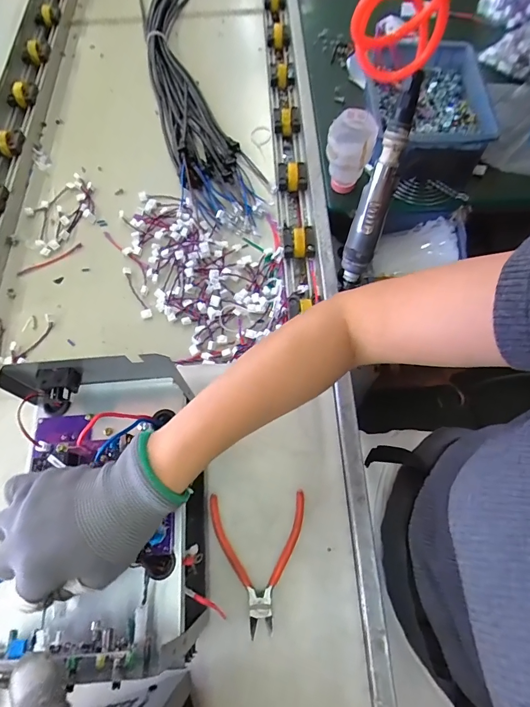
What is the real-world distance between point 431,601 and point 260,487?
0.686 feet

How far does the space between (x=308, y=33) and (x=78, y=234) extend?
642 millimetres

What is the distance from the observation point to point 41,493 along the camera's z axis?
0.913ft

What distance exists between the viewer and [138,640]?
281mm

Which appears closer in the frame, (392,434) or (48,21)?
(392,434)

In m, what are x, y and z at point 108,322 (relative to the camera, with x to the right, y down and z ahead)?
(-0.265, -0.053, 0.659)

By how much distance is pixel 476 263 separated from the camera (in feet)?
0.863

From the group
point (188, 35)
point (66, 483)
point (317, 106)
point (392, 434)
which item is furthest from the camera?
point (188, 35)

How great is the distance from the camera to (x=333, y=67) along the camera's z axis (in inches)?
30.64

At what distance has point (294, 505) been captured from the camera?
46.4cm

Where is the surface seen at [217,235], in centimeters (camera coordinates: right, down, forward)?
(-8.6, -21.6, 70.9)

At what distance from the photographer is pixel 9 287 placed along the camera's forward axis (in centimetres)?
67.9

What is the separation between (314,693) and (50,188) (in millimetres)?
902

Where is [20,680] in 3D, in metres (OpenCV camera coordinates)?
(-0.146, 0.195, 0.232)

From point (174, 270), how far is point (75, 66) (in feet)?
2.175

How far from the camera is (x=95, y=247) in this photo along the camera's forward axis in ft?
2.347

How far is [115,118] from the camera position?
86.0 cm

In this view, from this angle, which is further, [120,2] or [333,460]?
[120,2]

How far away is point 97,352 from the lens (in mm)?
637

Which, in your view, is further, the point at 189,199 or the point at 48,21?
the point at 48,21

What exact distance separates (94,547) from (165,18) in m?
1.232

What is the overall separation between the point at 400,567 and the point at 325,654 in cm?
12.7

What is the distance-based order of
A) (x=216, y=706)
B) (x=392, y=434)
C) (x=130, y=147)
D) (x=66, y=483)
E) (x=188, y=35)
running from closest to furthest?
(x=66, y=483)
(x=216, y=706)
(x=392, y=434)
(x=130, y=147)
(x=188, y=35)
